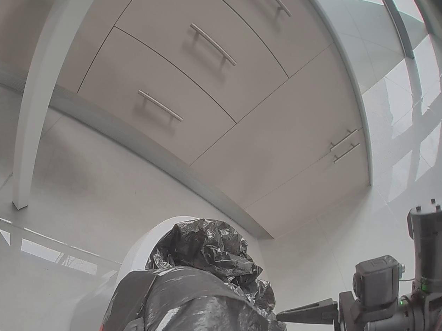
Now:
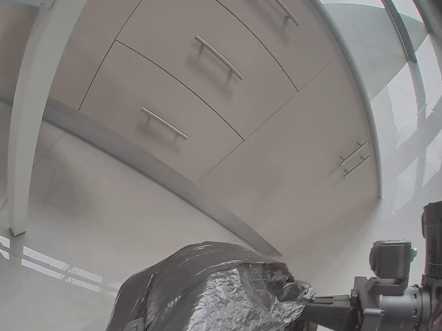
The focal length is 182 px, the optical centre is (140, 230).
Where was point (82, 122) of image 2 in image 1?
[79, 105]
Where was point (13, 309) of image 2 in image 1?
[17, 278]
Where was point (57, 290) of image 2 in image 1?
[59, 260]
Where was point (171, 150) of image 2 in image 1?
[166, 132]
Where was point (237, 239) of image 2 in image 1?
[230, 221]
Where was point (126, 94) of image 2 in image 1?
[123, 77]
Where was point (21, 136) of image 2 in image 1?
[33, 108]
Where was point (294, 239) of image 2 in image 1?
[285, 223]
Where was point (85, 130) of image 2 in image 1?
[82, 113]
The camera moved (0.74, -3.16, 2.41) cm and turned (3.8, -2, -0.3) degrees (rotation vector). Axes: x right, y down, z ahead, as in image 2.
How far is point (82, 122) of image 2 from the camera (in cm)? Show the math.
Same point in image 1: (79, 105)
Lens distortion: too large to triangulate
Depth by eye ≈ 53.2 cm
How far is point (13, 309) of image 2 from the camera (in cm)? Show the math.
Same point in image 1: (17, 278)
Lens distortion: too large to triangulate
Depth by eye ≈ 25.6 cm
